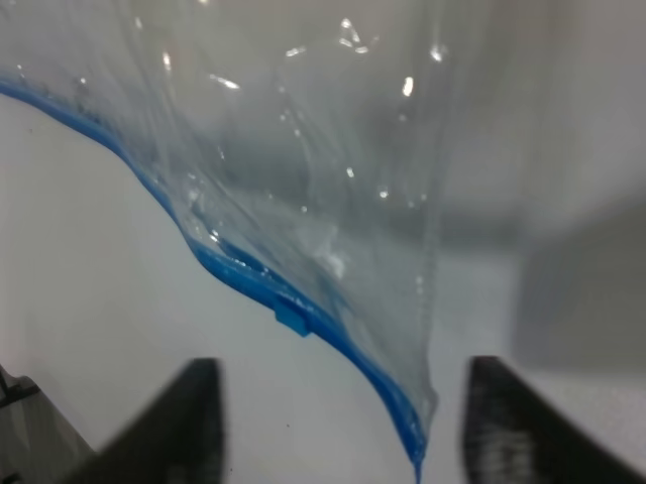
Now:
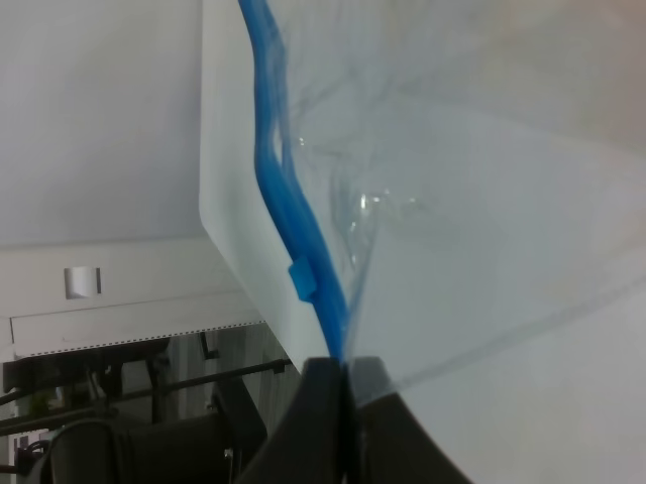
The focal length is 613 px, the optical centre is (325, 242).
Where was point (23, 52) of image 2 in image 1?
out of view
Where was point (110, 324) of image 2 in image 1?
out of view
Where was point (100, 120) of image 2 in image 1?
out of view
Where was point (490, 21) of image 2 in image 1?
out of view
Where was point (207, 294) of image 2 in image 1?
out of view
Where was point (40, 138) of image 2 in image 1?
out of view
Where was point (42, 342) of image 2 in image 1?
out of view
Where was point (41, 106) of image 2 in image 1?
out of view
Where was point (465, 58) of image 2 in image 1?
out of view
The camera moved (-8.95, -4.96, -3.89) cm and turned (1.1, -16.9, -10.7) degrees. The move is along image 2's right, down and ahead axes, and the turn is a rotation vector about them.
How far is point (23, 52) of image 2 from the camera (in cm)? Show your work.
Same point in image 1: out of view, so can't triangulate
Estimated depth ≈ 66.7 cm
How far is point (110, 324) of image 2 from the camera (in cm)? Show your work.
Same point in image 1: out of view, so can't triangulate
Estimated depth ≈ 134.1 cm
